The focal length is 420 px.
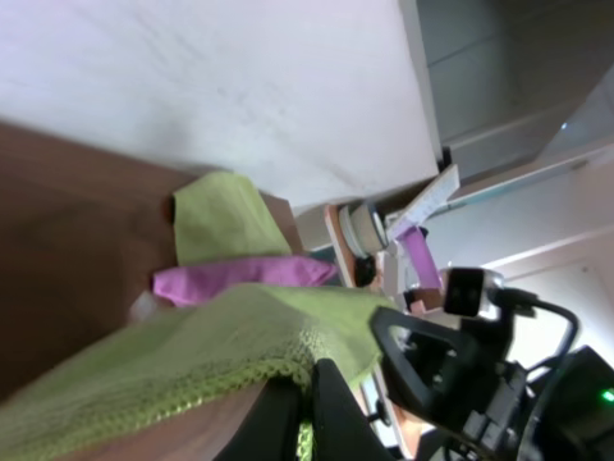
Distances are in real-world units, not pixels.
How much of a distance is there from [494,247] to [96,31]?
2854 millimetres

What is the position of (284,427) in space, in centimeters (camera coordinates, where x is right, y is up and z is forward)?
(-0.3, -3.0, 6.3)

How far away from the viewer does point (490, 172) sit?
2.008m

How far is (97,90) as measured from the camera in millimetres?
408

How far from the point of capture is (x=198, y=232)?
0.564 m

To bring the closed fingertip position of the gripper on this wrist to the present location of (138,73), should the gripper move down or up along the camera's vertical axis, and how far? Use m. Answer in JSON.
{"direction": "up", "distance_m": 0.190}

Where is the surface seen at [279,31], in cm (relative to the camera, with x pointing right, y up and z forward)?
(-2.9, 20.9, 43.4)

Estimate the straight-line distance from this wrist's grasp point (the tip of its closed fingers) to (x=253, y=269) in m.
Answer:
0.482

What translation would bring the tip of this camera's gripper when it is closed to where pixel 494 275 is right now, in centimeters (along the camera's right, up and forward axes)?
(15.2, -0.3, 23.9)

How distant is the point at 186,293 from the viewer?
0.494 metres

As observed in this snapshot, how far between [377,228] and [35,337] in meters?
1.125

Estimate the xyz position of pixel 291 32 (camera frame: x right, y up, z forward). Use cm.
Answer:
(-1.7, 21.2, 44.4)

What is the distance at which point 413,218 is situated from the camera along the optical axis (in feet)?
5.580

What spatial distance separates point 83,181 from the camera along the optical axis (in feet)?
1.408

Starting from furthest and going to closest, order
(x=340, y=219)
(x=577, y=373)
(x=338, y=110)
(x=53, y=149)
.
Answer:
(x=340, y=219)
(x=338, y=110)
(x=53, y=149)
(x=577, y=373)

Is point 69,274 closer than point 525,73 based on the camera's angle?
Yes

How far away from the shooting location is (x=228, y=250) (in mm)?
578

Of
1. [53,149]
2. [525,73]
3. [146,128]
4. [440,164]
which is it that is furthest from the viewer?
[440,164]

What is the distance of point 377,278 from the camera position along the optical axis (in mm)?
1370

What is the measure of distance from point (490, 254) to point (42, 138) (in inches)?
111.70

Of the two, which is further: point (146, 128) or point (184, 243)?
point (184, 243)

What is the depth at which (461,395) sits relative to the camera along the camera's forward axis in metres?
0.293

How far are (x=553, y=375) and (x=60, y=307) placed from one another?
41.0cm

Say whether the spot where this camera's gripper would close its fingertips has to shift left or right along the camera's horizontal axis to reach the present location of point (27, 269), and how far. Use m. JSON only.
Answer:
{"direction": "left", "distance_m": 0.231}

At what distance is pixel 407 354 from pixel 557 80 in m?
1.032

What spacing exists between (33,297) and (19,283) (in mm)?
16
